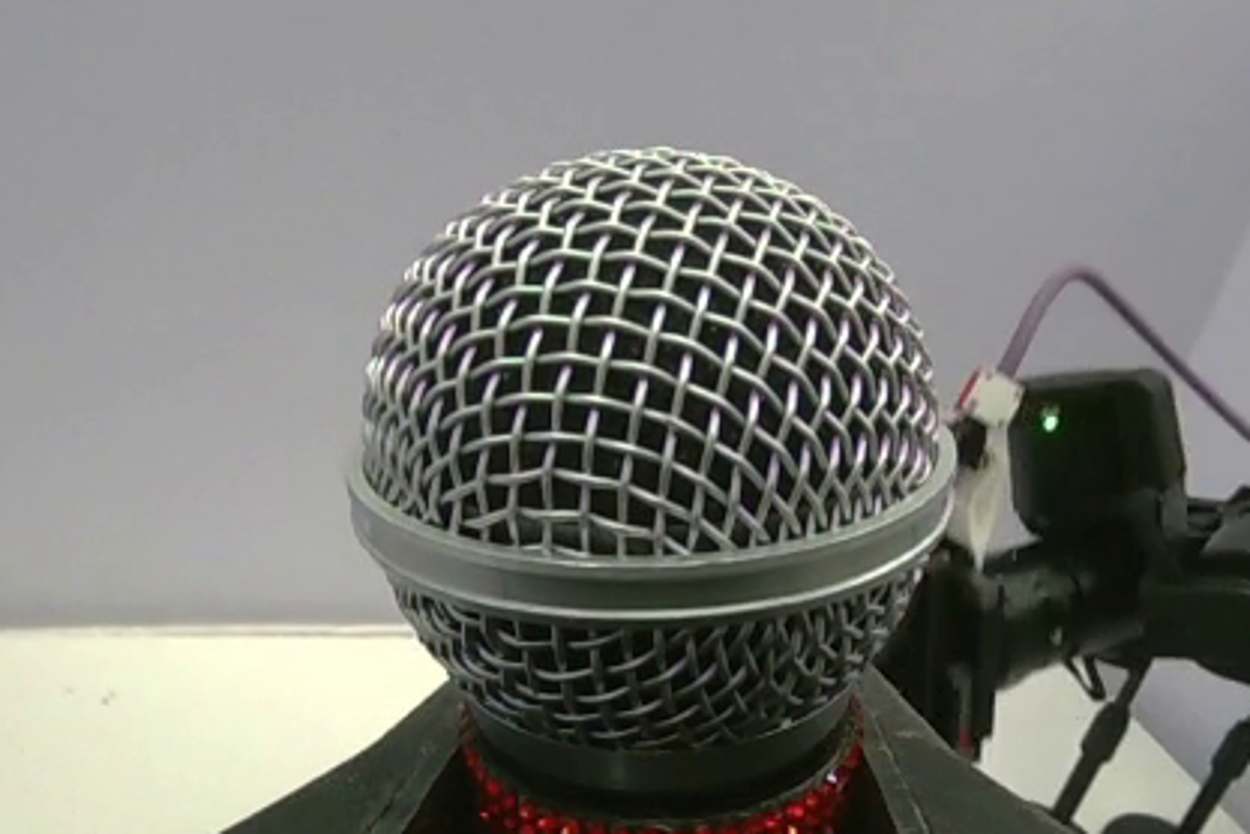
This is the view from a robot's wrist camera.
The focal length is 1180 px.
The physical width of the silver-grey microphone comes out to five centimetres.
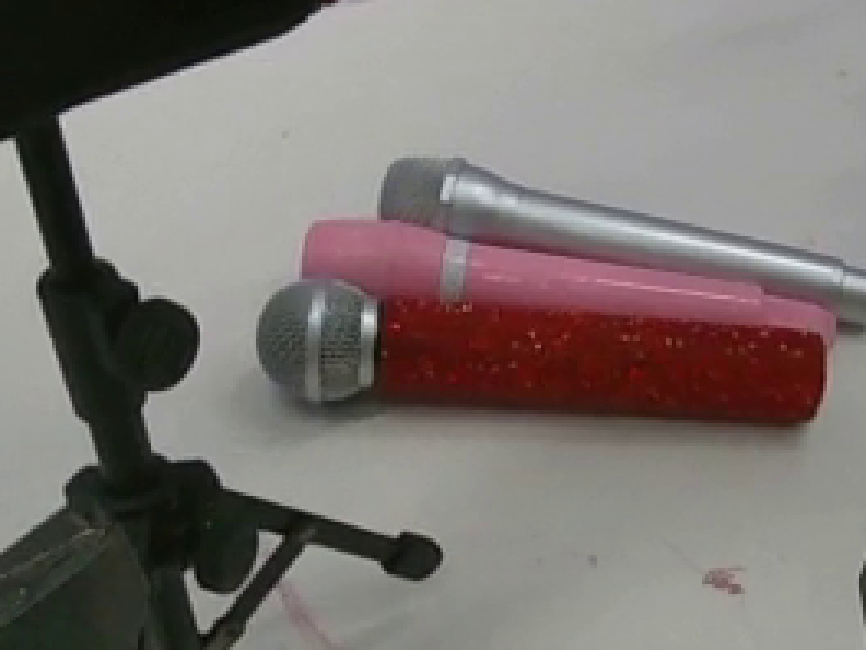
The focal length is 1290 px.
The physical width of the red microphone near (336,343) comes out to four centimetres.
